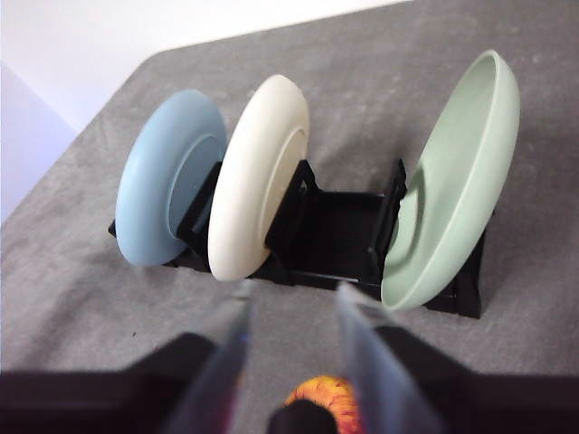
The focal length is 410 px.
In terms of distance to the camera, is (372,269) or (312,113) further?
(312,113)

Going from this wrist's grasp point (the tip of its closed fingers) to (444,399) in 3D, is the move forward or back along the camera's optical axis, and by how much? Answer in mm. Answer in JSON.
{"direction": "back", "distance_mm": 70}

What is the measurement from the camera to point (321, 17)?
77.0cm

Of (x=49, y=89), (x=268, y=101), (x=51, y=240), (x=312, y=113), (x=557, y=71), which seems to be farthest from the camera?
(x=49, y=89)

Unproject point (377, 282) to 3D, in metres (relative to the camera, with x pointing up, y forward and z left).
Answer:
(-0.060, 0.365, -0.072)

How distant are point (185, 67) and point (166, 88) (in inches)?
2.73

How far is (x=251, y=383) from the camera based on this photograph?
0.38 metres

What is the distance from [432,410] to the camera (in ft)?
0.22

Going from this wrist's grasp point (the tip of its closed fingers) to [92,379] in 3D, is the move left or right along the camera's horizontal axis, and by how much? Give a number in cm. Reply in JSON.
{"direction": "left", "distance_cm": 2.8}

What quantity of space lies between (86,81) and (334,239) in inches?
39.46

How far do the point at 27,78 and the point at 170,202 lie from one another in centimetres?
102.5

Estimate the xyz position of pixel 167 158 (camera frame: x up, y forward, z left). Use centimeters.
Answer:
(5.3, 38.1, 12.0)

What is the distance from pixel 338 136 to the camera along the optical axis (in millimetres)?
545

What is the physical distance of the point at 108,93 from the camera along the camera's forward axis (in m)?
1.14

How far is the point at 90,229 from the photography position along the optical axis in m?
0.66

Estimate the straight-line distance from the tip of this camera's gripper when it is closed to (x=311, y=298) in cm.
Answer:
28.4

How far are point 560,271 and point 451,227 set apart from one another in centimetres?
17.4

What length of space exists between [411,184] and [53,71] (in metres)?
1.10

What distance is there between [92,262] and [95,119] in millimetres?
466

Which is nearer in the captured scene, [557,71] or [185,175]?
[185,175]

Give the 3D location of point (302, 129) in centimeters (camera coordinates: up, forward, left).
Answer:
(8.0, 38.0, -0.5)

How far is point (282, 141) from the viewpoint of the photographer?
33.1cm

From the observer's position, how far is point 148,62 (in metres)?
1.02

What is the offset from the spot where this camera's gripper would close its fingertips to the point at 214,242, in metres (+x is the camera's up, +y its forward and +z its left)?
(0.005, 0.179, 0.063)

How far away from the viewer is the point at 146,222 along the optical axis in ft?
1.29

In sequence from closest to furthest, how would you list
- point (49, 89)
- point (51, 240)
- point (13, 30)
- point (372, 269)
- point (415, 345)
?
1. point (415, 345)
2. point (372, 269)
3. point (51, 240)
4. point (13, 30)
5. point (49, 89)

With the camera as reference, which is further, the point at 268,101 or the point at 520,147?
the point at 520,147
